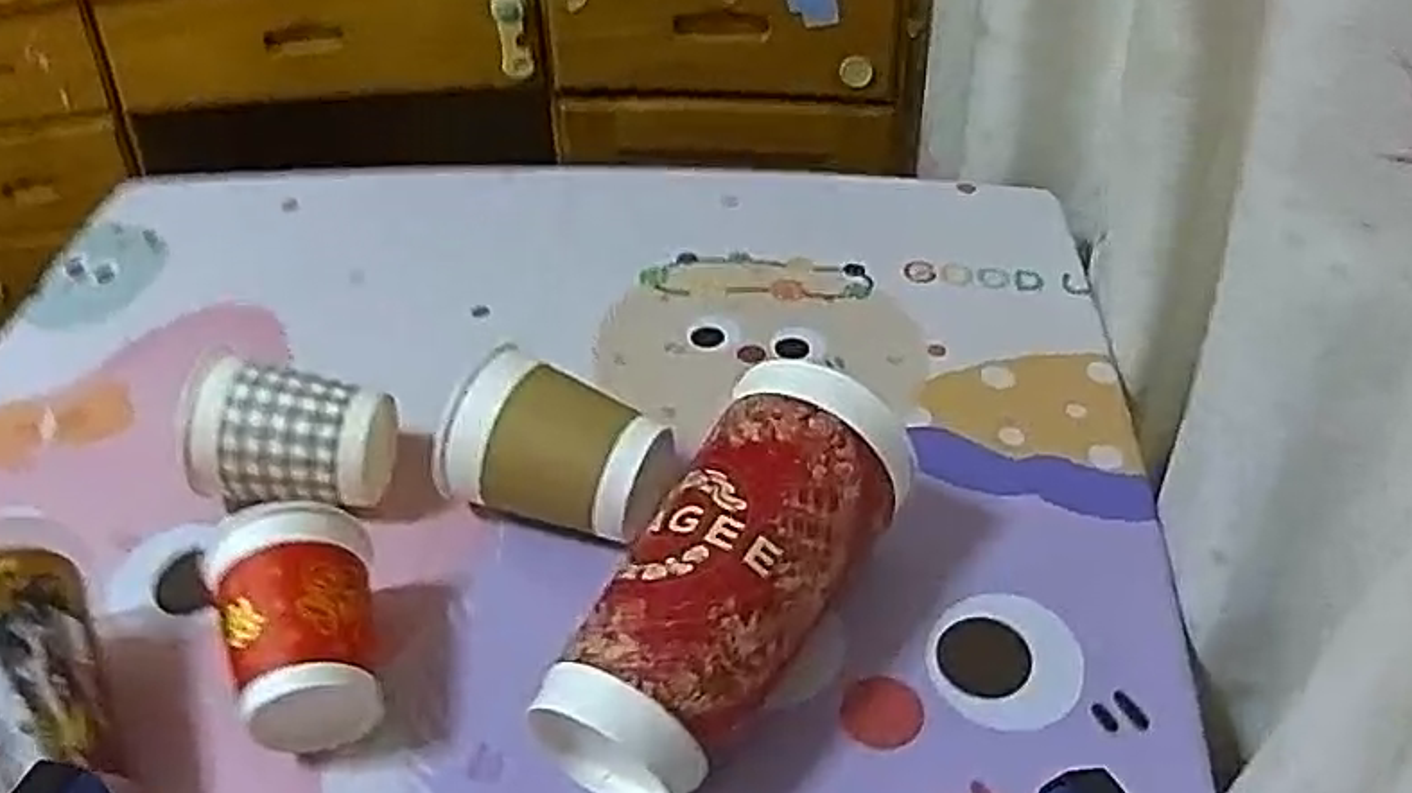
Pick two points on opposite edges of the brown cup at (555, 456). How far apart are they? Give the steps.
Actual size ≈ 7.9 cm
Endpoints: (528, 523), (586, 382)
Size in pixels = sqrt((586 - 528)^2 + (523 - 382)^2) = 152 px
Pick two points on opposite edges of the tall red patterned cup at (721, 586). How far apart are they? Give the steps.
Actual size ≈ 9.1 cm
Endpoints: (639, 531), (809, 645)
Size in pixels = sqrt((809 - 639)^2 + (645 - 531)^2) = 205 px
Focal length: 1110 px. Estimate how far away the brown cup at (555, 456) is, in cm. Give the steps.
Depth = focal length * actual size / size in pixels = 1110 * 7.9 / 152 = 57.7 cm
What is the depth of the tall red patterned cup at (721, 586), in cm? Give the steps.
Depth = focal length * actual size / size in pixels = 1110 * 9.1 / 205 = 49.3 cm
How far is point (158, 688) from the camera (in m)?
0.54
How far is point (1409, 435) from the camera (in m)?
0.33
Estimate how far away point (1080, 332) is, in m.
0.70
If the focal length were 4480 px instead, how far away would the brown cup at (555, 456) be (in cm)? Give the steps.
Depth = focal length * actual size / size in pixels = 4480 * 7.9 / 152 = 232.8 cm
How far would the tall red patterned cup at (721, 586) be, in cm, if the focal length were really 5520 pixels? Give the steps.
Depth = focal length * actual size / size in pixels = 5520 * 9.1 / 205 = 245.0 cm
